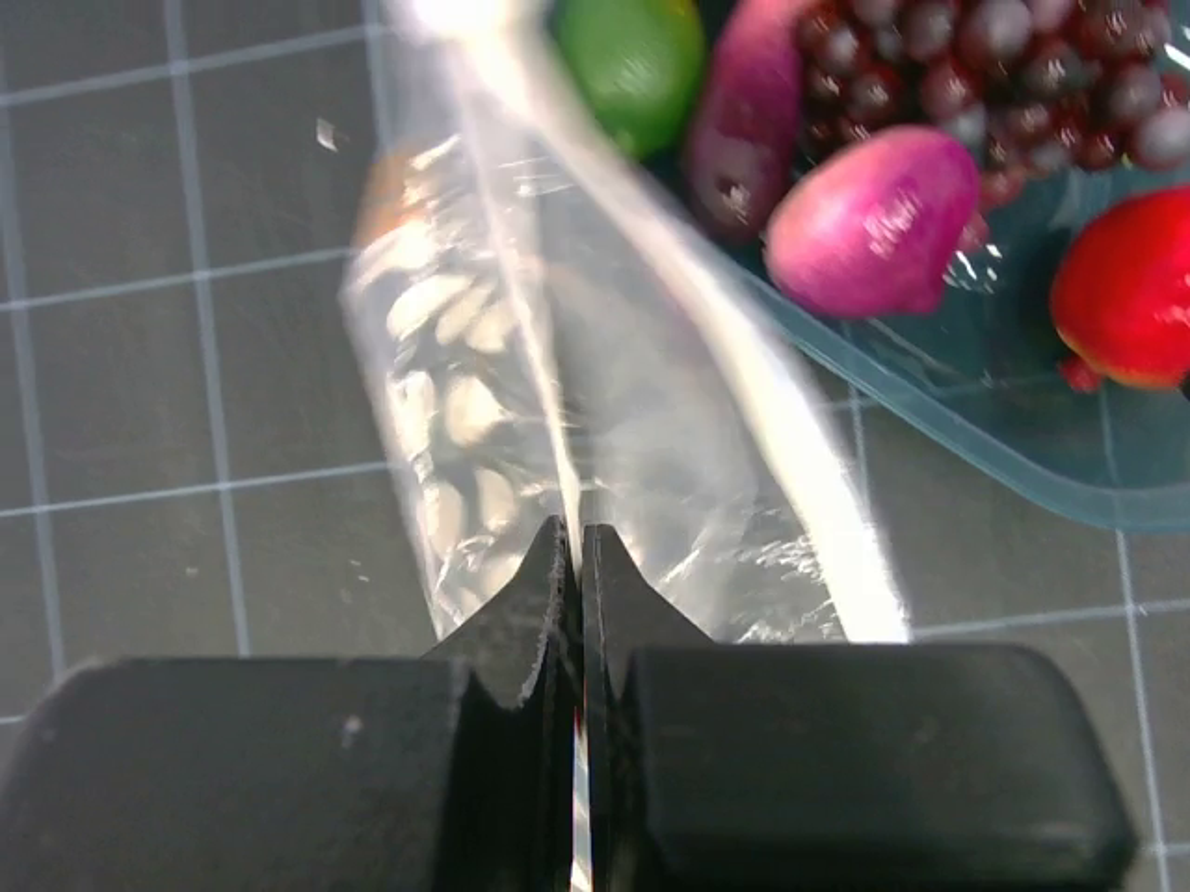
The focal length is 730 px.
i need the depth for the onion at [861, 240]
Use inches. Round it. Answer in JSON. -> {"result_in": 10}
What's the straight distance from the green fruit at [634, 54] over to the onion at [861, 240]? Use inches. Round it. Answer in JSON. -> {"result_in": 5}
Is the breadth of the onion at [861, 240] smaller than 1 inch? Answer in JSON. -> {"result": false}
